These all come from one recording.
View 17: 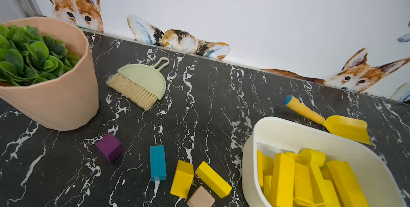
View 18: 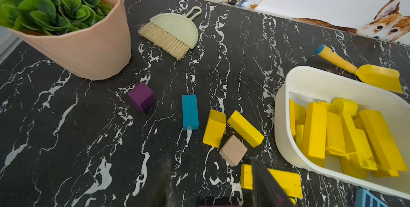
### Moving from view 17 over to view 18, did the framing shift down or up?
Down

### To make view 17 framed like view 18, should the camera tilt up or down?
Down

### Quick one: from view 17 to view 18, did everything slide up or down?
Up

